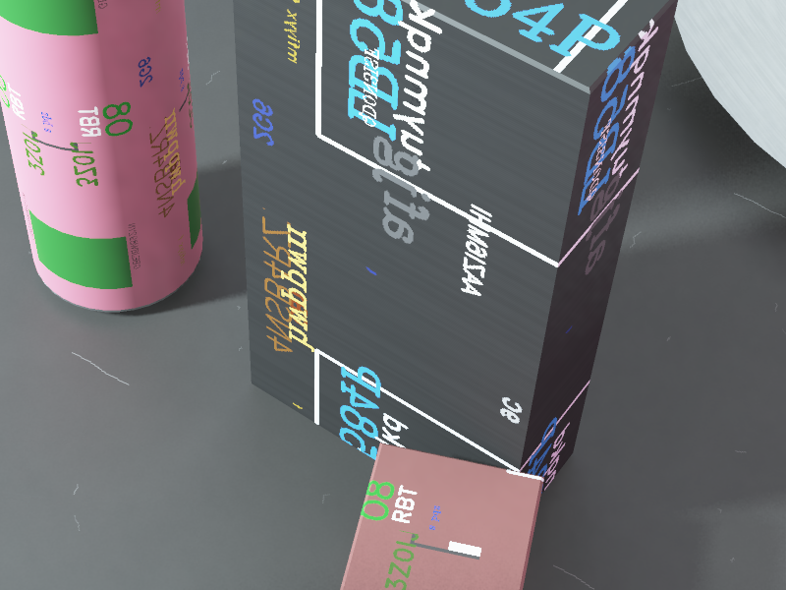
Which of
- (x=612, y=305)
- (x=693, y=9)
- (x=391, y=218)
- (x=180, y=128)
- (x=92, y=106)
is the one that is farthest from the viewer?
(x=693, y=9)

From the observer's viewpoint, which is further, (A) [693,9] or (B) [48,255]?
(A) [693,9]

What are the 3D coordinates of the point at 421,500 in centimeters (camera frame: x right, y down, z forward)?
(0.7, 5.3, 41.9)

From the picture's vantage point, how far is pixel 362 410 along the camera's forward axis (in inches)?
17.97

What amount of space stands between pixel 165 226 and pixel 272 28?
12.4cm

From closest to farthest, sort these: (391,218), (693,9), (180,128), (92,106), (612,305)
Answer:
(391,218) → (92,106) → (180,128) → (612,305) → (693,9)

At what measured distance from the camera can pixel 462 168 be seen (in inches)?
14.12

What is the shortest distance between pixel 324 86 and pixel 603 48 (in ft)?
0.24

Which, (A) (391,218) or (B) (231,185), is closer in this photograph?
(A) (391,218)

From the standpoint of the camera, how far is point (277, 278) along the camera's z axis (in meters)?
0.44

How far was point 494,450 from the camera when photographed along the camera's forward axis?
428 mm

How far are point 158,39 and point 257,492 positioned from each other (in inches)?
5.16

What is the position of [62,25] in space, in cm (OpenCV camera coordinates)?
(-8.3, -6.7, 40.5)

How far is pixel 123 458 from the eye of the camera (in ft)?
1.54

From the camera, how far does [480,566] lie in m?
0.41

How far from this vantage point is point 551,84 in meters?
0.32

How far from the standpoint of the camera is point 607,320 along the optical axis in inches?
19.98

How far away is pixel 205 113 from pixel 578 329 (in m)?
0.20

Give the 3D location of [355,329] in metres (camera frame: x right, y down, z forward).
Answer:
(-0.010, 0.009, 0.430)

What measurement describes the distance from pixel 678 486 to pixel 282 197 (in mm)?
150

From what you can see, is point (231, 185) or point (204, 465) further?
point (231, 185)

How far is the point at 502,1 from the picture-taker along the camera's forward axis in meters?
0.33

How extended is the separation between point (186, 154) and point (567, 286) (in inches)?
5.54
